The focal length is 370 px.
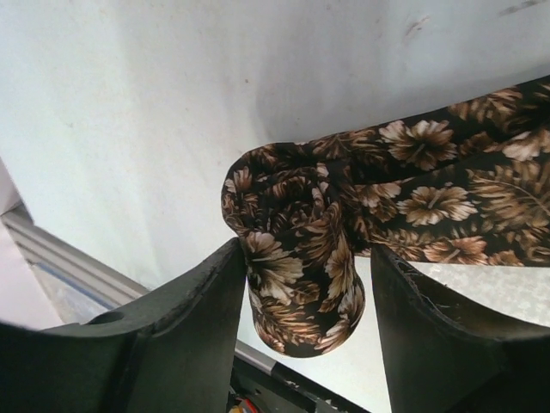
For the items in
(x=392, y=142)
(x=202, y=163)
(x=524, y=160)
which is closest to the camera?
(x=524, y=160)

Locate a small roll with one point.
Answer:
(302, 297)

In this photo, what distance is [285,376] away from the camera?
29.6 centimetres

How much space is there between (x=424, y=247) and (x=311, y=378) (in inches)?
6.72

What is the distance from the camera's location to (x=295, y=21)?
0.446ft

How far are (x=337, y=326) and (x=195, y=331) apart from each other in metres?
0.07

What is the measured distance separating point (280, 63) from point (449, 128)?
7.1 cm

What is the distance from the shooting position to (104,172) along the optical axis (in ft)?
0.90

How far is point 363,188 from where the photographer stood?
0.14 metres

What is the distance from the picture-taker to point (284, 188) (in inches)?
5.36

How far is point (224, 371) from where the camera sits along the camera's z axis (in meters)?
0.12

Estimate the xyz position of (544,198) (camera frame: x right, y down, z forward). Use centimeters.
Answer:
(8.6, -0.3, 10.9)

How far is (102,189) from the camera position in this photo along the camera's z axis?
0.947 feet

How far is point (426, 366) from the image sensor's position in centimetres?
7.5

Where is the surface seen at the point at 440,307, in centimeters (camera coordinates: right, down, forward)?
(3.7, 2.2, 7.9)

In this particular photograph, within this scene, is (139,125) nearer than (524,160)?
No

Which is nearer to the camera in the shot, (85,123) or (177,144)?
(177,144)

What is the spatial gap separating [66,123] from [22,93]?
0.140 feet
